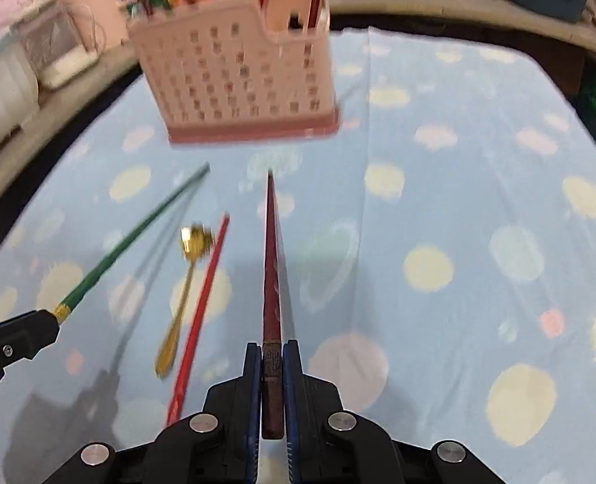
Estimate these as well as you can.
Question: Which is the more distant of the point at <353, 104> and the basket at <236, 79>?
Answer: The point at <353, 104>

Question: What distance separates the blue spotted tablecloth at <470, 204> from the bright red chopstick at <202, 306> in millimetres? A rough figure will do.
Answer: About 213 millimeters

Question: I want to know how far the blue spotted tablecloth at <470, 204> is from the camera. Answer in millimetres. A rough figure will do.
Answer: About 249 millimeters

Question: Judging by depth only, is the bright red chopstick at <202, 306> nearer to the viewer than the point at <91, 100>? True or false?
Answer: True

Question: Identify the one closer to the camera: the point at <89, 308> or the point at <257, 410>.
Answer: The point at <257, 410>

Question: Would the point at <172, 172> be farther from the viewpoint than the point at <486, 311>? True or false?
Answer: True

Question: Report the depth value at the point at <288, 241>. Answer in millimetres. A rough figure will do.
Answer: About 256 millimeters

